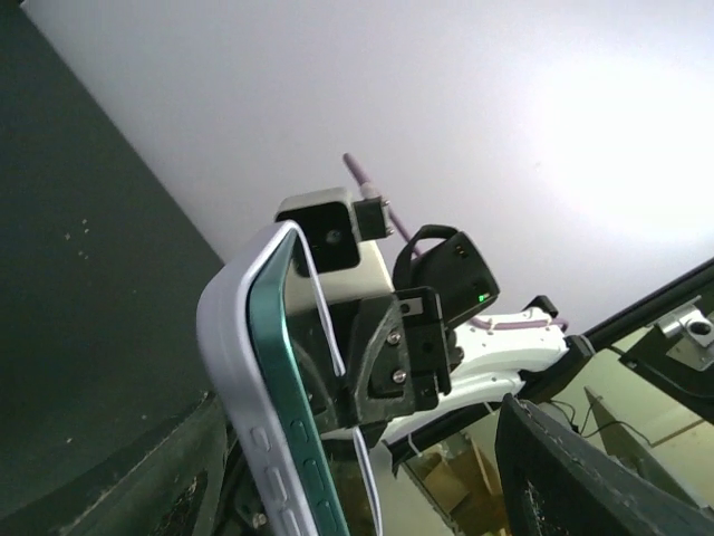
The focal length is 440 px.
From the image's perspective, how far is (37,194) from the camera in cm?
44.5

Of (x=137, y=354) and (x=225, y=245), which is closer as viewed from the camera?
(x=137, y=354)

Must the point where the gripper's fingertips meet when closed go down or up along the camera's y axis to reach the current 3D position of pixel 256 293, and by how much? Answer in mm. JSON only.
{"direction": "up", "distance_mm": 28}

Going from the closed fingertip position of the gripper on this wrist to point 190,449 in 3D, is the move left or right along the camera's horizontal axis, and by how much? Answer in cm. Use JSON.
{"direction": "left", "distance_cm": 3.0}

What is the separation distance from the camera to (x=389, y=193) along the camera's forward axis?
2.420 ft

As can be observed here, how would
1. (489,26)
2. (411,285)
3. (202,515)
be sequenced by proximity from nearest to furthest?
(202,515)
(411,285)
(489,26)

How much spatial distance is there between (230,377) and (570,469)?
0.069 metres

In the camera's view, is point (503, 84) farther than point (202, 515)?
Yes

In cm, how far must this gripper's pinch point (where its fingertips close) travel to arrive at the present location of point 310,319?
6.0

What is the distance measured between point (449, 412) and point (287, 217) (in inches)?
26.32

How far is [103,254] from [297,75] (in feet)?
1.349

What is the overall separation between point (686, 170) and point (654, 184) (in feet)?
0.171

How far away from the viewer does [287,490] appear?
10.9 centimetres

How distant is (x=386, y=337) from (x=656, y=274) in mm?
726

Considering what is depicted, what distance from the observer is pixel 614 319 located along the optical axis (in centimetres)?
76.2

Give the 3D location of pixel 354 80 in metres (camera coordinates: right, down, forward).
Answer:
(-0.006, -0.303, 0.696)

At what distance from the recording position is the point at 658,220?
721mm

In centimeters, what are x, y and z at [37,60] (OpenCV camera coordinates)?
(-43.8, -28.7, 59.1)

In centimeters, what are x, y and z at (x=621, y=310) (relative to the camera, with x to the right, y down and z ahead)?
(46.3, 6.9, 76.2)

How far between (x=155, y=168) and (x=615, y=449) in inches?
38.80

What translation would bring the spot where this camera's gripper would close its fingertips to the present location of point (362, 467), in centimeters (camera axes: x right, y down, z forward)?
(0.1, 5.2, 9.3)

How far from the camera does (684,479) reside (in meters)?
0.625

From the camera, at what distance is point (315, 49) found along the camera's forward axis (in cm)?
68.9

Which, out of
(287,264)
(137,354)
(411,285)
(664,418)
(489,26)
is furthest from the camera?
(664,418)

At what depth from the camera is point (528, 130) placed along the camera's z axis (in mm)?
697

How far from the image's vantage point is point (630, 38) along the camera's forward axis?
653mm

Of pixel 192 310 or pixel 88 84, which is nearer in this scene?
pixel 192 310
